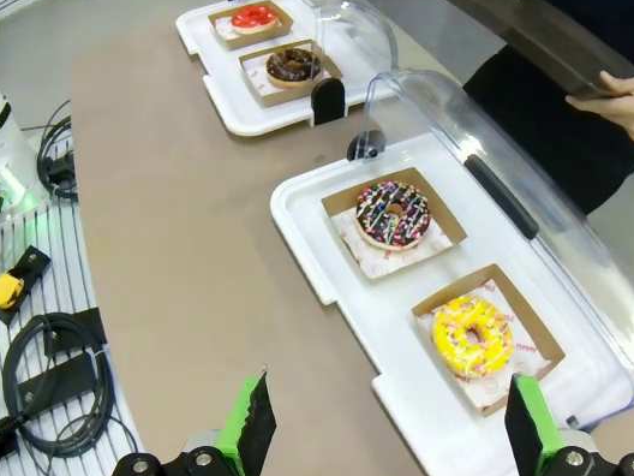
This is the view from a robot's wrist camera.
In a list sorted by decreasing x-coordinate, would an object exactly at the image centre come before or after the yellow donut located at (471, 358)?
after
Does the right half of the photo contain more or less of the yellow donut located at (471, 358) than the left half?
more
